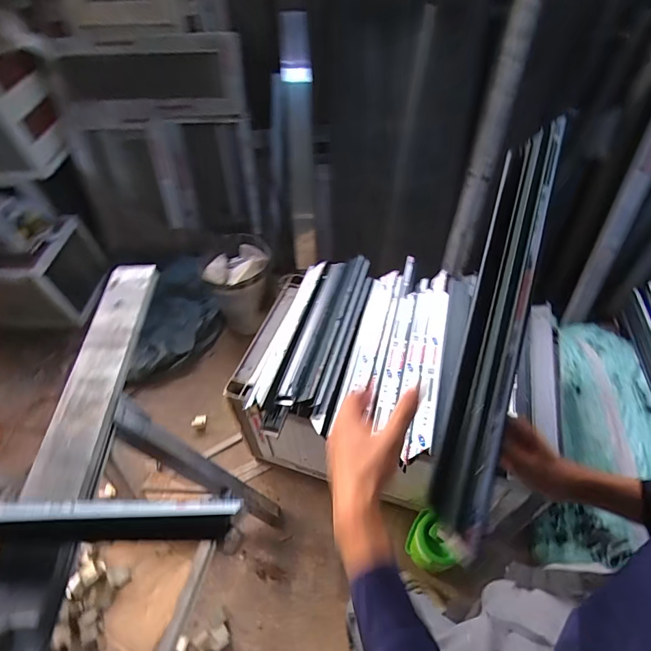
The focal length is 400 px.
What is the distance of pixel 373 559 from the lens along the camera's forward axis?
331mm

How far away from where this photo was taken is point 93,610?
118.4 cm

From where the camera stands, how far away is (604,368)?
4.257 ft

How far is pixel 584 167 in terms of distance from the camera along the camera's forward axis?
4.482 feet

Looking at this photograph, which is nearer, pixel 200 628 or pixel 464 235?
pixel 200 628

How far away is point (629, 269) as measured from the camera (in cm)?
155.2

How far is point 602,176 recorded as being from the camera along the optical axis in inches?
54.02

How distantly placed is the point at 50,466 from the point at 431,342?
896 mm

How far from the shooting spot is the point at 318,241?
2051 mm

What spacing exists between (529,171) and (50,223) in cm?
177.1

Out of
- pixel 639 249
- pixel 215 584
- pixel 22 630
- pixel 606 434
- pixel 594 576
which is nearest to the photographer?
pixel 594 576

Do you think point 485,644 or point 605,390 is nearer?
point 485,644

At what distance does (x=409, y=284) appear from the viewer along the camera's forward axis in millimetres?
1278

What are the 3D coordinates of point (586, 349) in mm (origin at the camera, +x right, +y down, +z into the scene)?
(891, 83, 1349)

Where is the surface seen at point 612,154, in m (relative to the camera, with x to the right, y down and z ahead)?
(0.964, -0.574, 1.328)

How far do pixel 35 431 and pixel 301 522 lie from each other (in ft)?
3.611

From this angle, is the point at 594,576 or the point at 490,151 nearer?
the point at 594,576

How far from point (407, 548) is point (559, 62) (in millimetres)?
1526

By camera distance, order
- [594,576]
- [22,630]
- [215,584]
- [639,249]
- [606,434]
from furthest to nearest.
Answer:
[639,249]
[215,584]
[606,434]
[22,630]
[594,576]

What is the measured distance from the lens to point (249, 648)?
115.5 cm

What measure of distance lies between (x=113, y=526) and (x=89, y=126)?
57.32 inches

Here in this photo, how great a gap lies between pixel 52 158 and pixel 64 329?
71.2cm

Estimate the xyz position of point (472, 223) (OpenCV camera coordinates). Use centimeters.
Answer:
(57.4, -39.6, 154.0)
